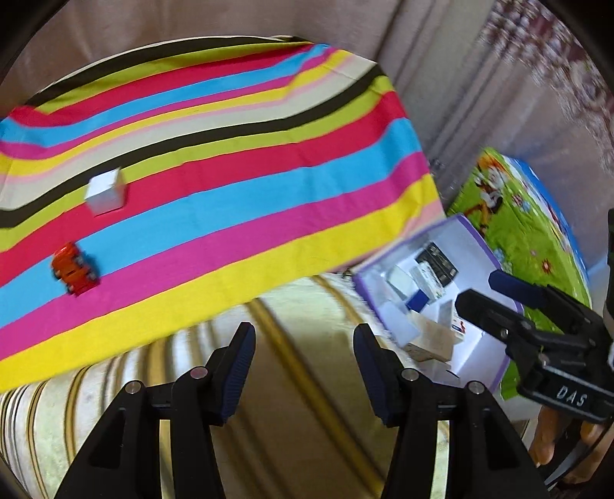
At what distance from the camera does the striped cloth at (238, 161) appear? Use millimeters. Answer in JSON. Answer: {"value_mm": 296}
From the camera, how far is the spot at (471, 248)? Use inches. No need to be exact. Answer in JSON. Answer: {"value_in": 15}
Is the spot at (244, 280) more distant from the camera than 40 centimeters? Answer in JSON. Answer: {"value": false}
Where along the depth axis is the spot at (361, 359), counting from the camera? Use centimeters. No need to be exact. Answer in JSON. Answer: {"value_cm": 10}
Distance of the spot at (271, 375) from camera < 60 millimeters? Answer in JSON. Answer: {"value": false}
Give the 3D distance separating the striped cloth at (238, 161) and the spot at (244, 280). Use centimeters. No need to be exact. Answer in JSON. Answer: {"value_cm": 18}
